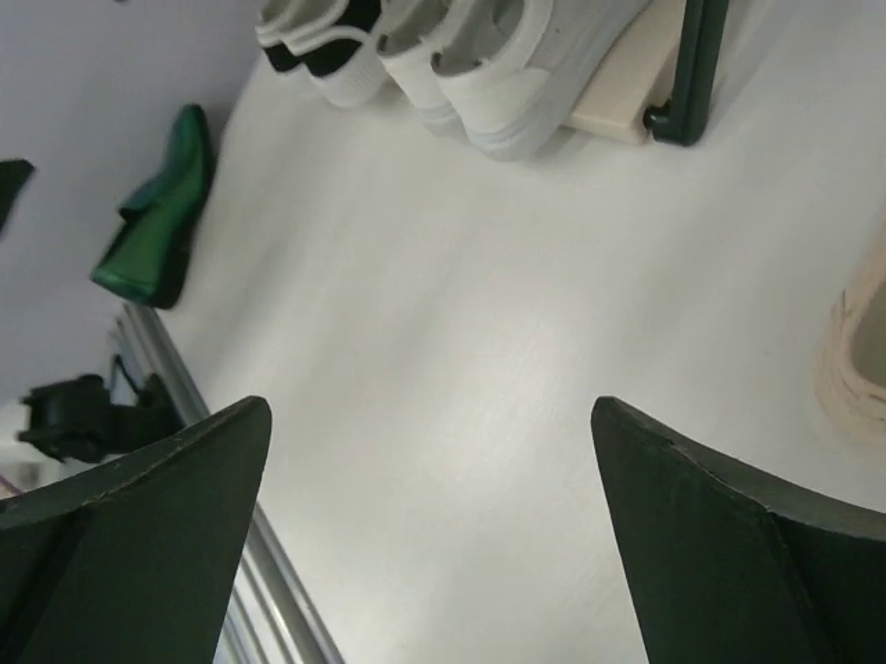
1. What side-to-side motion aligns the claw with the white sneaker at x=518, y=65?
From here, 5.1 cm right.
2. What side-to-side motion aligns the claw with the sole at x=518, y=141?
From here, 5.6 cm right.
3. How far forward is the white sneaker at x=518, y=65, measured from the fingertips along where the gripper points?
26.1 cm more.
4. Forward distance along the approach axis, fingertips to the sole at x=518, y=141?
Roughly 25.8 cm.
